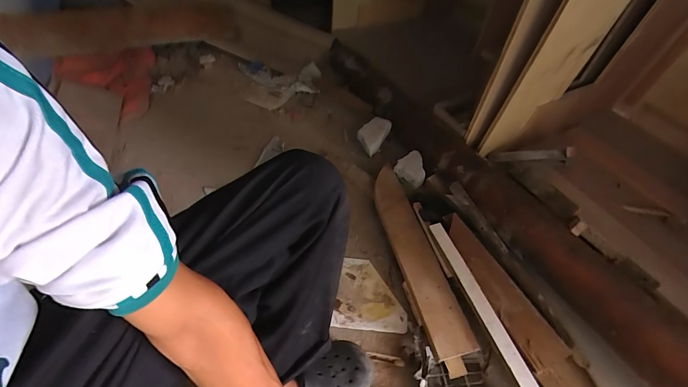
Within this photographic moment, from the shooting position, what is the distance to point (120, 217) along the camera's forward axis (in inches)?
9.30

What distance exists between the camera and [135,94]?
1193mm

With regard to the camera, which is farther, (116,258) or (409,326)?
(409,326)

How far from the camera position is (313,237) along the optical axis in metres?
0.40

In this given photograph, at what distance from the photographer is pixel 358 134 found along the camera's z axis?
3.505ft

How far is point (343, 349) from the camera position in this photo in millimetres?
643

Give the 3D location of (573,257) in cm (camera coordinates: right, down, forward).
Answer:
(51.5, 14.4, 71.9)

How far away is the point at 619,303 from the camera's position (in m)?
0.64

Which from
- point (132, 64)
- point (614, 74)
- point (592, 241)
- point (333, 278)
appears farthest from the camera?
point (132, 64)

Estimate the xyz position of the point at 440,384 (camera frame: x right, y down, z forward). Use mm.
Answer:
(200, 397, 665)

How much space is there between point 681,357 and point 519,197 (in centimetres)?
40.8

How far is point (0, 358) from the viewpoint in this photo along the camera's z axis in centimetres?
27.2

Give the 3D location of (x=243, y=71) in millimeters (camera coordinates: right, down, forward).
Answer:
(-392, -475, 1242)

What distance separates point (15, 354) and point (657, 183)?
193.6cm

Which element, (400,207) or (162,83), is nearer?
(400,207)

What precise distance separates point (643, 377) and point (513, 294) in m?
0.24

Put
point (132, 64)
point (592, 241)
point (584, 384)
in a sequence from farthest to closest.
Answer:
point (132, 64) > point (592, 241) > point (584, 384)

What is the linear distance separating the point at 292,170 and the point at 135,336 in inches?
9.47

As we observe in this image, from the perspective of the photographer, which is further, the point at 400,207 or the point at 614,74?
the point at 614,74

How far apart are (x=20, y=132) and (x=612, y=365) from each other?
35.94 inches

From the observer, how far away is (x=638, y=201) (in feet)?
3.29

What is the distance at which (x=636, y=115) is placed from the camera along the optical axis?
4.189ft
